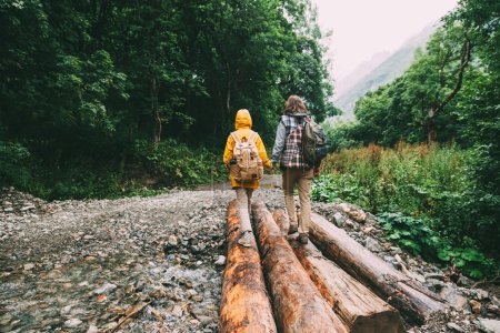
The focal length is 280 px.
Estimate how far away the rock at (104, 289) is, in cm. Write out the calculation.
Edges: (96, 294), (114, 283)
Actual span ≈ 24.1 cm
Apparent span = sqrt((114 - 96)^2 + (294 - 283)^2) = 21 px
Distance from the camera = focal length * actual span / apparent span = 280 * 24.1 / 21 = 321.3 cm
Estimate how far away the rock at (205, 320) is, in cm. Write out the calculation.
Edges: (197, 319), (213, 319)
Actual span ≈ 15.8 cm
Apparent span = 213 - 197 = 16 px
Distance from the camera = focal length * actual span / apparent span = 280 * 15.8 / 16 = 276.5 cm
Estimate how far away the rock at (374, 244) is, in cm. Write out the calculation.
Edges: (364, 239), (381, 251)
Actual span ≈ 35.3 cm
Apparent span = sqrt((381 - 364)^2 + (251 - 239)^2) = 21 px
Distance from the camera = focal length * actual span / apparent span = 280 * 35.3 / 21 = 470.7 cm
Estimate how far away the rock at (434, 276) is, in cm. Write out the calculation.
Edges: (424, 275), (445, 277)
Actual span ≈ 30.6 cm
Apparent span = sqrt((445 - 424)^2 + (277 - 275)^2) = 21 px
Distance from the camera = focal length * actual span / apparent span = 280 * 30.6 / 21 = 408.0 cm
